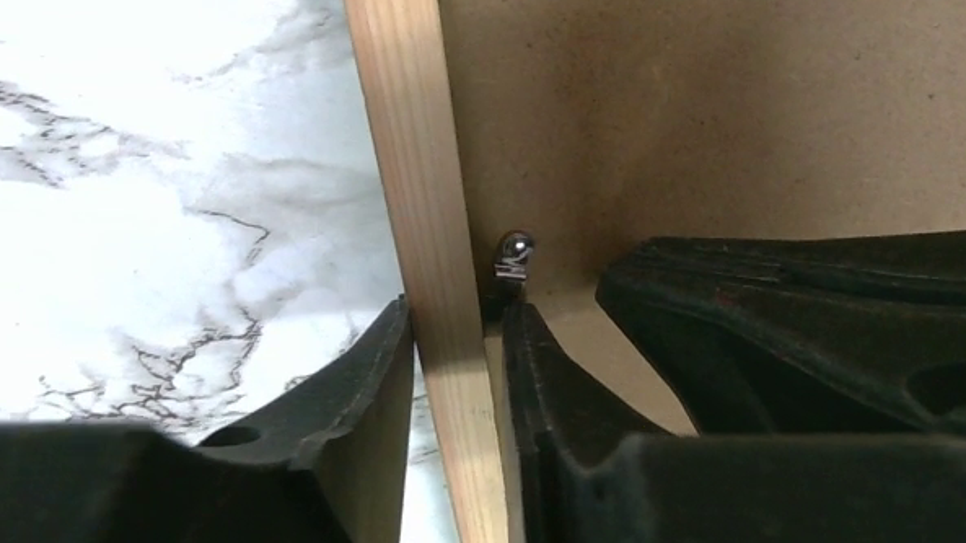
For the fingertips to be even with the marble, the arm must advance 0.009m.
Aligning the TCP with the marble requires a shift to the left.
